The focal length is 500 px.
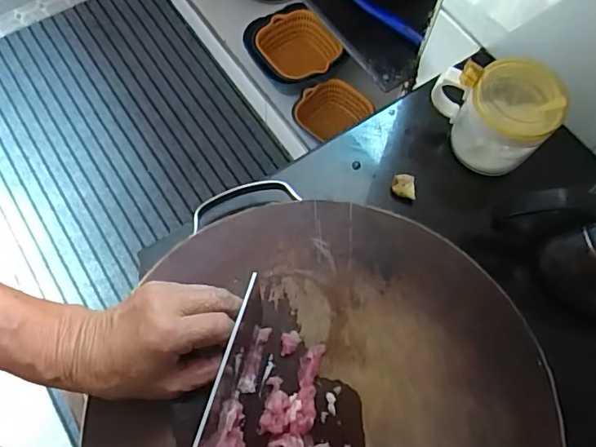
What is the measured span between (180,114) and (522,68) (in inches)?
45.96

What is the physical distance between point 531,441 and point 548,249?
173 millimetres

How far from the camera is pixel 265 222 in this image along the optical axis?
447 mm

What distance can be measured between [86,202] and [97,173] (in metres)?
0.098

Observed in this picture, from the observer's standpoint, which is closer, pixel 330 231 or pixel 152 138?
pixel 330 231

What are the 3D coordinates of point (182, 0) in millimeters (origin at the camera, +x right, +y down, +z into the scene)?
(-365, -706, 1572)

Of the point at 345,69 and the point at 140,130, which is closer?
the point at 345,69

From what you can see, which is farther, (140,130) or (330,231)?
(140,130)

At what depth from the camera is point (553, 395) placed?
1.272 feet

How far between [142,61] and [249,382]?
1405mm

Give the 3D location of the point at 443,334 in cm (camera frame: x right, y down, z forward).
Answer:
(12.1, 9.3, 41.4)

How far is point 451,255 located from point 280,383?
7.28 inches

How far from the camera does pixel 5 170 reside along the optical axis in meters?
1.398

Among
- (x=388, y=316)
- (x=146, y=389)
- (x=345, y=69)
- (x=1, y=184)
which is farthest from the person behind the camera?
(x=1, y=184)

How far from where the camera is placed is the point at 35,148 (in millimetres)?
1400

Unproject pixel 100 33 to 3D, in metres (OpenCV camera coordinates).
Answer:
(-0.640, -0.616, 1.608)

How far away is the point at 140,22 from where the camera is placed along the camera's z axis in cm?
161.5

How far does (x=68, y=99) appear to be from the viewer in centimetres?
149.8

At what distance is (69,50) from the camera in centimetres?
156.7

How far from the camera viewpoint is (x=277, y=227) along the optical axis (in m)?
0.446

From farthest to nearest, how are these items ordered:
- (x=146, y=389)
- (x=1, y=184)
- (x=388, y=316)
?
(x=1, y=184), (x=388, y=316), (x=146, y=389)

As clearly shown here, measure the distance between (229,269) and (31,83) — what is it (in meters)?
1.385

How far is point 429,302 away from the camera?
42.4cm
